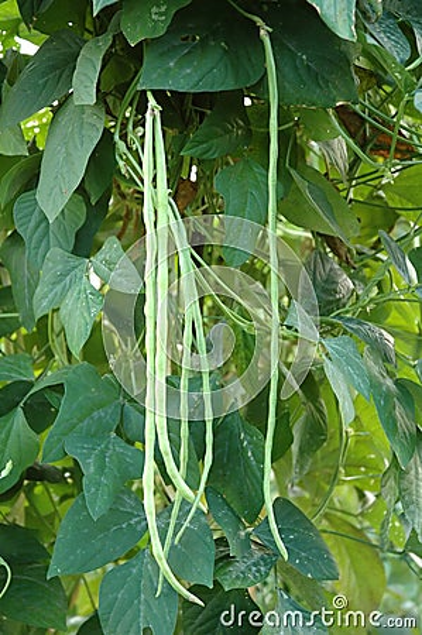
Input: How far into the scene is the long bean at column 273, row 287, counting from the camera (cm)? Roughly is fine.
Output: That's 121 centimeters.
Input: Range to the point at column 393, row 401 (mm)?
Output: Roughly 1413 millimeters.
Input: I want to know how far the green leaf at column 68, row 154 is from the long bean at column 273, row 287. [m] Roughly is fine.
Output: About 0.26 meters apart.
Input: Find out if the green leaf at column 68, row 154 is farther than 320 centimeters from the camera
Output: no
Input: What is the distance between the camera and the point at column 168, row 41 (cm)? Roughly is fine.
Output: Depth: 130 centimeters.
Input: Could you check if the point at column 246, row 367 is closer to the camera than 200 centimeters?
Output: yes
